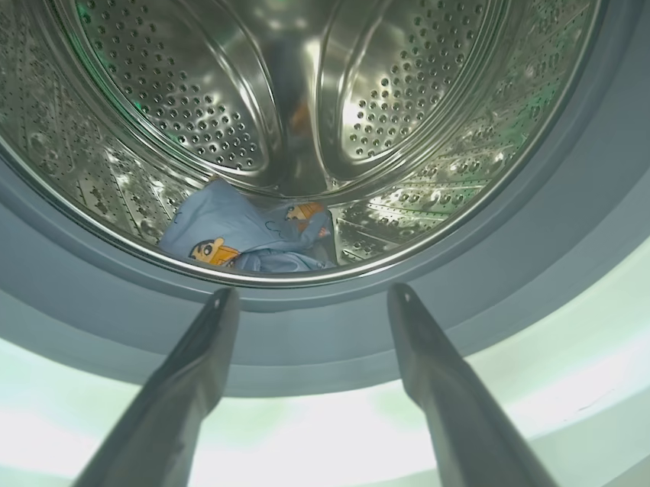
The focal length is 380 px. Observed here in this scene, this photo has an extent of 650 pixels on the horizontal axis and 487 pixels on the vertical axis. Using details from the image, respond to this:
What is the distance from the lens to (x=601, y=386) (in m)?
0.181

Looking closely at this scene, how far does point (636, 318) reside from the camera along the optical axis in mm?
156

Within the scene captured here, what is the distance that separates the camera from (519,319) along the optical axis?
0.158m

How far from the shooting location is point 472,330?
0.164 meters

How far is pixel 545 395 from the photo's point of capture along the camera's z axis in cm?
18.3

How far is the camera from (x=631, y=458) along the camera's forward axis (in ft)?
0.698

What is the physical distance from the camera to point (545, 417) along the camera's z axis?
0.192m

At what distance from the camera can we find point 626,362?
17.3cm
